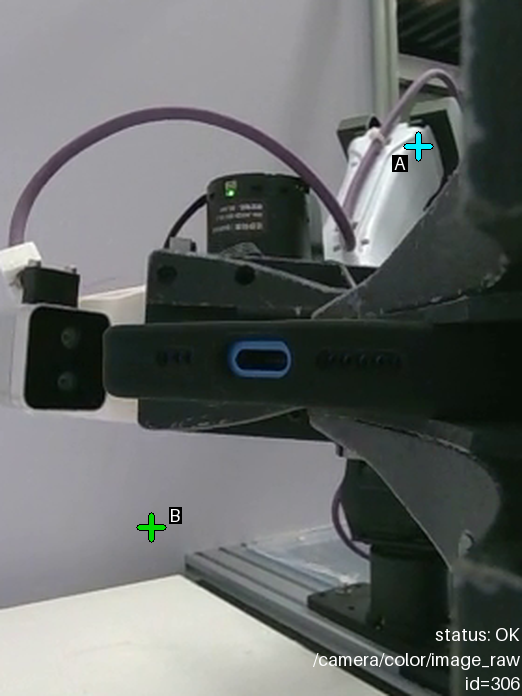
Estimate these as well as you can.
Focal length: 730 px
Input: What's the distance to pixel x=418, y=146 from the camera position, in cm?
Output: Close to 53.6 cm.
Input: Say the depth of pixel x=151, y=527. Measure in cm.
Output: Roughly 78.8 cm.
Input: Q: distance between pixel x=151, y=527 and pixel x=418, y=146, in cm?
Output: Roughly 48.3 cm in a straight line.
